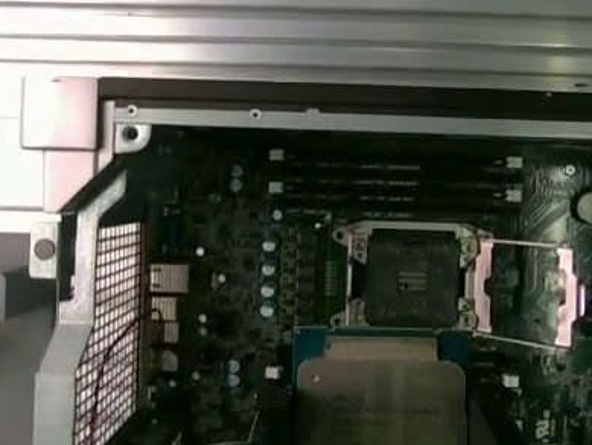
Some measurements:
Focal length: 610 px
Taking 20 centimeters as the threshold, is the spot at [47, 198] beyond it from the camera? Write 1 for yes and 0 for no. 1
Tell me which of the cpu @ [381, 435] and the spot at [157, 320] is more distant from the lens. spot at [157, 320]
Say the depth of the spot at [385, 73]. Answer in cm. Just the number. 40.3
